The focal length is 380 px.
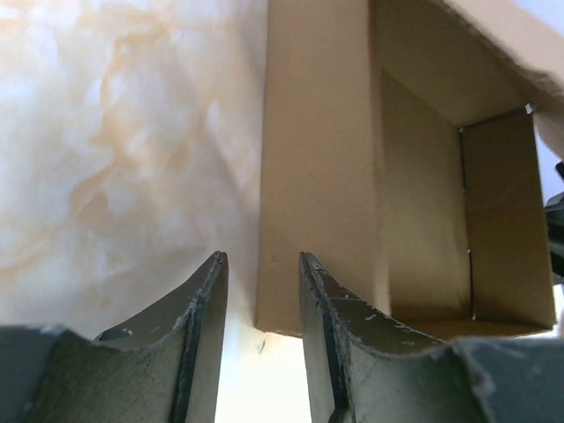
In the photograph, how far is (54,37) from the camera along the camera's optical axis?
0.12 metres

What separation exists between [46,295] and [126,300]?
25 mm

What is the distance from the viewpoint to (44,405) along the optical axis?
2.9cm

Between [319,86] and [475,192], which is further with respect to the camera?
[475,192]

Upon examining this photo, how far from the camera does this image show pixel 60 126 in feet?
0.38

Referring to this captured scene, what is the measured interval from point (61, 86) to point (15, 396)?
11.7cm

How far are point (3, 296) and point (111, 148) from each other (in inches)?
2.20

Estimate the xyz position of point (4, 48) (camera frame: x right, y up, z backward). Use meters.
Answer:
(-0.083, 0.049, -0.109)

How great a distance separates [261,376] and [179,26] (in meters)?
0.15

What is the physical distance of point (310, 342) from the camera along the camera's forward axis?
10.6cm

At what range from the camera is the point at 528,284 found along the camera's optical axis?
308mm

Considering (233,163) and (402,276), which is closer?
(233,163)

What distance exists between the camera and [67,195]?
0.382 ft

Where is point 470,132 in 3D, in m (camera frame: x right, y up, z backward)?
(0.169, 0.071, -0.351)

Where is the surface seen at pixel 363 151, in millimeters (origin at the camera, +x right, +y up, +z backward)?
(30, 22, -144)

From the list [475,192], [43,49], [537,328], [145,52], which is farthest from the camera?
[475,192]

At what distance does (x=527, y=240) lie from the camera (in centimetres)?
31.6

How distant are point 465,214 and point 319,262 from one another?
26.3 centimetres

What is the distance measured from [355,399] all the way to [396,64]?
9.74 inches

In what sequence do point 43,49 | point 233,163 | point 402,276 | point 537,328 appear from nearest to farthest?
1. point 43,49
2. point 233,163
3. point 402,276
4. point 537,328

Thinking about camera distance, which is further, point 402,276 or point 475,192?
point 475,192

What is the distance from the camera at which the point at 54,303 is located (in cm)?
11.0

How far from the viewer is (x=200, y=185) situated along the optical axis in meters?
0.15
